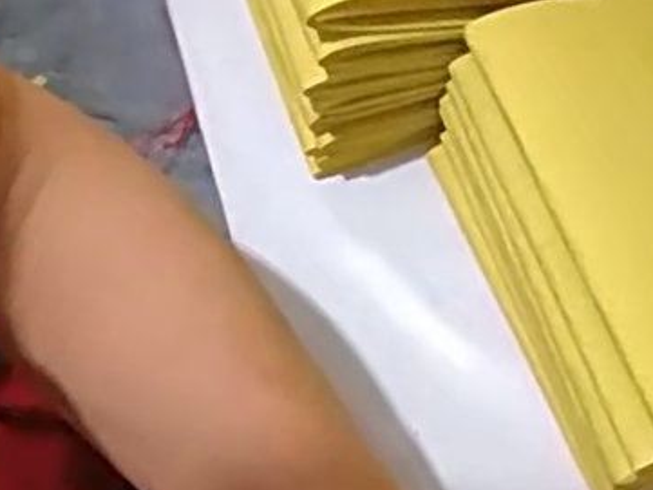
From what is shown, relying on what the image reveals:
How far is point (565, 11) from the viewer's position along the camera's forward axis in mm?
378

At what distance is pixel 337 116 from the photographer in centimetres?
40.9

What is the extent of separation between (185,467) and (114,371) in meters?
0.033

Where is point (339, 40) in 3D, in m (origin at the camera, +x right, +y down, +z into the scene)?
(0.005, -0.071, 0.371)

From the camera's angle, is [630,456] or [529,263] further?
[529,263]

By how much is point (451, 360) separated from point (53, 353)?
16.8 centimetres

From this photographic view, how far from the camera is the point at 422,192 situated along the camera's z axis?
44.8 cm

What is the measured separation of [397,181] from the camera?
45.2cm

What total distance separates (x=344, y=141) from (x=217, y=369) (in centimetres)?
15.0

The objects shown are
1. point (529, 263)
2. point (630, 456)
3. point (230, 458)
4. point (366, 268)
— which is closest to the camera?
point (230, 458)

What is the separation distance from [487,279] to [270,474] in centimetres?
16.7

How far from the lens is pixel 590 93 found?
0.381 metres

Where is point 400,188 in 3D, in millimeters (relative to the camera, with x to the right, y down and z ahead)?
(32, -24, 450)

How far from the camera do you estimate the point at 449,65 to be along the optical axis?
15.53 inches

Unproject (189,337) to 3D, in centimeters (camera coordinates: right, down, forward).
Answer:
(-3.7, 2.5, 31.1)

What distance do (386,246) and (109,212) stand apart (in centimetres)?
15.7

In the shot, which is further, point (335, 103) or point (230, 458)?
point (335, 103)

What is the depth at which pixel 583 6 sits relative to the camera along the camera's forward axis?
0.382 m

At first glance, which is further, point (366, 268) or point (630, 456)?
point (366, 268)

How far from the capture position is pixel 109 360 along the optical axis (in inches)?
12.32

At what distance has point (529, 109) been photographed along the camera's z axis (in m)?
0.372

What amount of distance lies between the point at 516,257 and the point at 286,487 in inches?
5.28

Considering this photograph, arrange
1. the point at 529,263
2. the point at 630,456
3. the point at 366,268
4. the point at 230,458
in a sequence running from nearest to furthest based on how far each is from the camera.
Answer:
the point at 230,458, the point at 630,456, the point at 529,263, the point at 366,268
